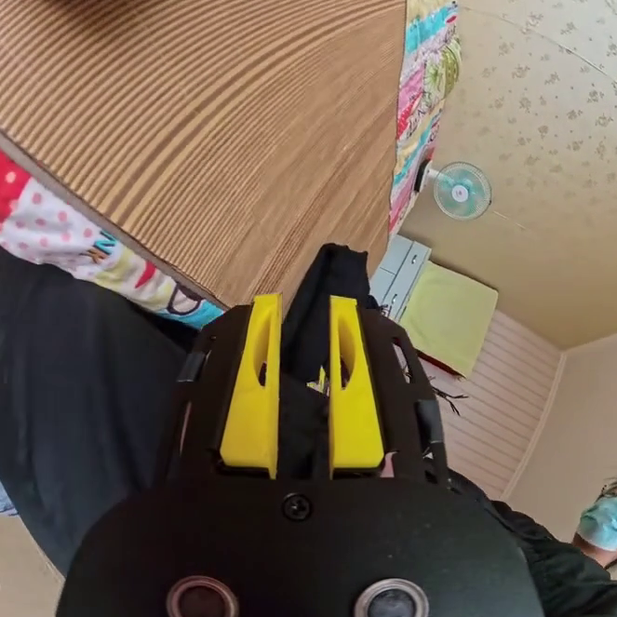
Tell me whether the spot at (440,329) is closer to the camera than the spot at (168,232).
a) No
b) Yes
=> a) No
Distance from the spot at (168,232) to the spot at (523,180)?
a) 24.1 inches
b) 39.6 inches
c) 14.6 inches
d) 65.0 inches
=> d) 65.0 inches
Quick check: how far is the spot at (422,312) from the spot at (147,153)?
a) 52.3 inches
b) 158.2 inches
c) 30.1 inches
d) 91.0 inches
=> d) 91.0 inches
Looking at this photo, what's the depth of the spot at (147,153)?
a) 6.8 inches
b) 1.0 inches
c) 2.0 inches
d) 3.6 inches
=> a) 6.8 inches
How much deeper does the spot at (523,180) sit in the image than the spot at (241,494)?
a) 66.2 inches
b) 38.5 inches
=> b) 38.5 inches
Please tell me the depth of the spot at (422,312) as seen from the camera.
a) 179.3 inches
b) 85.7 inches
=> b) 85.7 inches
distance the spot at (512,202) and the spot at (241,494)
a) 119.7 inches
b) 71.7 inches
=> b) 71.7 inches
